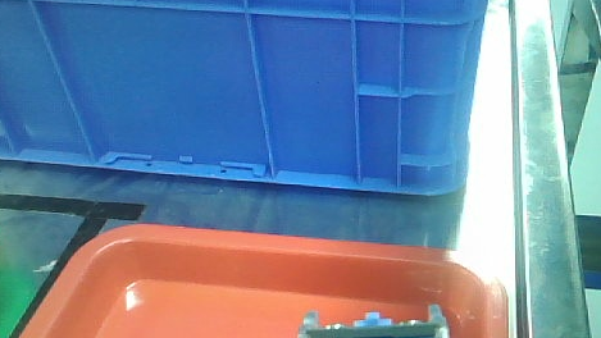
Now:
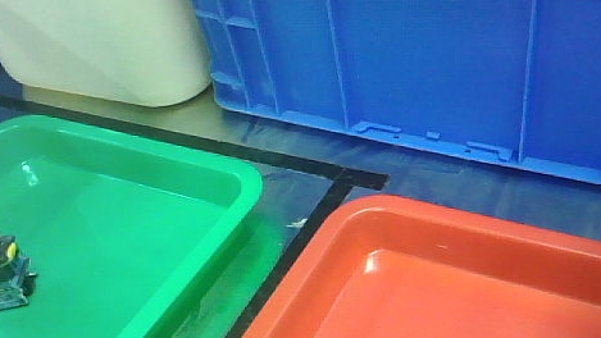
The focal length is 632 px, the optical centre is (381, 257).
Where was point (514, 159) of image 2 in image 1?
[268, 174]
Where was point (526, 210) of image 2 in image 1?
[284, 221]
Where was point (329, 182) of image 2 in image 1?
[80, 219]
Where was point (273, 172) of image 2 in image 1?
[14, 216]
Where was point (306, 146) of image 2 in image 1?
[52, 184]
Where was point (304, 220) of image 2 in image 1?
[54, 263]
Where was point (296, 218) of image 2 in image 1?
[45, 261]
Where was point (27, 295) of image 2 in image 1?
out of view
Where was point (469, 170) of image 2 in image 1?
[228, 190]
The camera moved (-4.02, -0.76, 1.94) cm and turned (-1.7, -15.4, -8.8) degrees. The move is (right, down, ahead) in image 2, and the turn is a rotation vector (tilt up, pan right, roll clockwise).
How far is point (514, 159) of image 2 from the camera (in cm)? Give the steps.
In image 1: (268, 174)
Lens distortion: small
Corrected for the turn = (268, 174) rotated by (1.7, 15.4, 8.8) degrees = (454, 152)
Disparity in x = 454 - 514 = -60 px
Pixels from centre = 454 - 381 = 73 px
Depth = (focal length * move right - pixels from centre * move ahead) / disparity = (632 * (-4.02) - 73 * 1.94) / (-60) = (-2540.64 - 141.62) / (-60) = -2682.26 / (-60) = 44.7 cm
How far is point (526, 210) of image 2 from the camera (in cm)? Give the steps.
In image 1: (284, 221)
Lens distortion: small
Corrected for the turn = (284, 221) rotated by (1.7, 15.4, 8.8) degrees = (462, 201)
Disparity in x = 462 - 526 = -64 px
Pixels from centre = 462 - 381 = 81 px
Depth = (focal length * move right - pixels from centre * move ahead) / disparity = (632 * (-4.02) - 81 * 1.94) / (-64) = (-2540.64 - 157.14) / (-64) = -2697.78 / (-64) = 42.2 cm
